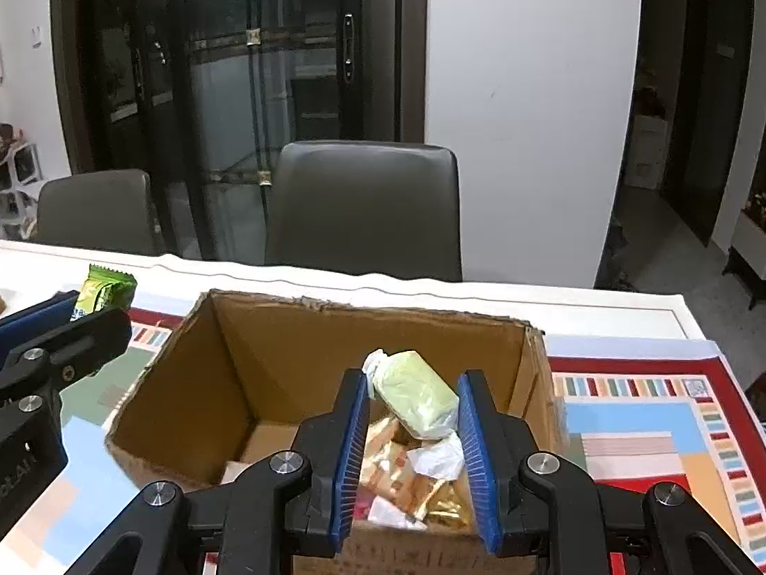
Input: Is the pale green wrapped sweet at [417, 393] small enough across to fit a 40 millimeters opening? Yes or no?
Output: Yes
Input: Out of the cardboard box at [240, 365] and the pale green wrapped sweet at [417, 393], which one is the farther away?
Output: The cardboard box
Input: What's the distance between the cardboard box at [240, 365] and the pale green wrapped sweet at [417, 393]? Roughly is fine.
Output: 0.25 meters
